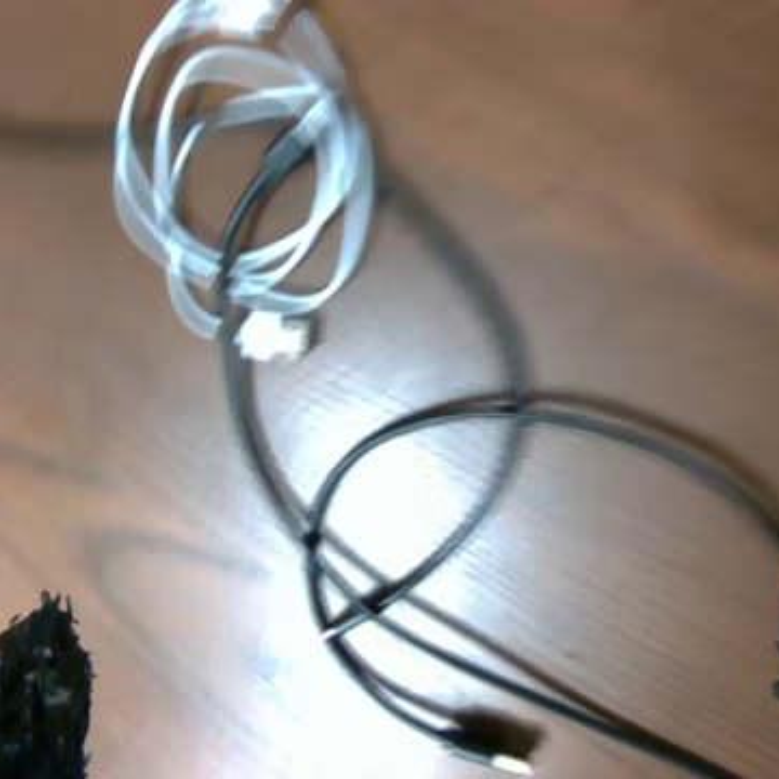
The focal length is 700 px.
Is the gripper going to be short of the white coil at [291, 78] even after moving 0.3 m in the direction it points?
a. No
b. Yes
a.
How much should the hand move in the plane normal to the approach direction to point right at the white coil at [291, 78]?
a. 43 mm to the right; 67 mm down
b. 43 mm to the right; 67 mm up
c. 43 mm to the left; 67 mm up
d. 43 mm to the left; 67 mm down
c.
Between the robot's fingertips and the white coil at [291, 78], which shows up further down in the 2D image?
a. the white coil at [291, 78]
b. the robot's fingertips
b.
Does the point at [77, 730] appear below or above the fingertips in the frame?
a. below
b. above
a.
